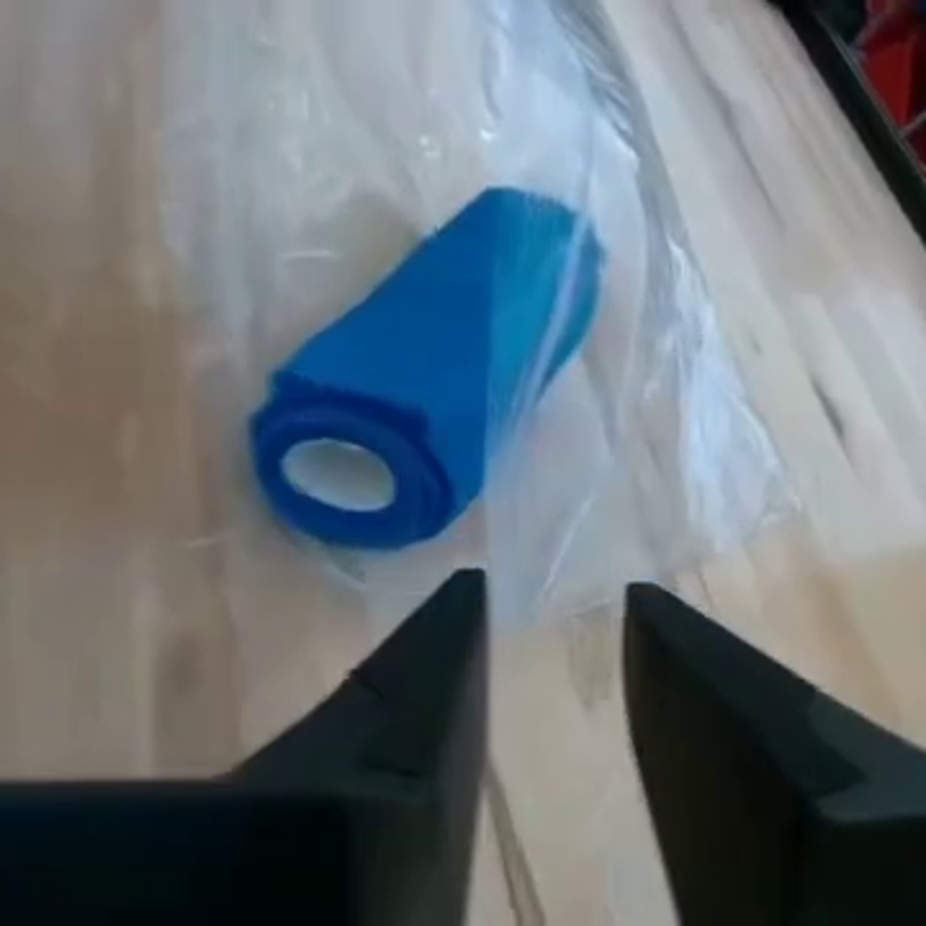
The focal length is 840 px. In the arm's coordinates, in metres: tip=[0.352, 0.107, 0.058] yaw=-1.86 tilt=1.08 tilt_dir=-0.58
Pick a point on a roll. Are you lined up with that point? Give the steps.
Roll: pixel (415, 387)
Going straight down, the gripper lands at: (356, 761)
Error right in the image ≈ -0.015 m, after correcting for the viewing angle (in raw pixels, the point is right of the landing spot)
Error up in the image ≈ 0.049 m
Image right, in the arm's axes = (cos(yaw), sin(yaw)) = (cos(-1.86), sin(-1.86)) = (-0.285, -0.958)
Image up, in the arm's axes = (-sin(yaw), cos(yaw)) = (0.958, -0.285)
Move = error right · image right + error up · image up = -0.015 · (-0.285, -0.958) + 0.049 · (0.958, -0.285) = (0.051, 0.000) m
Target = tip + move = (0.352, 0.107) + (0.051, 0.000) = (0.403, 0.107) m
Length of the move = √(0.051² + 0.000²) = 0.051 m
Lined up (within 0.02 m)? 0.051 ≥ 0.02, so no
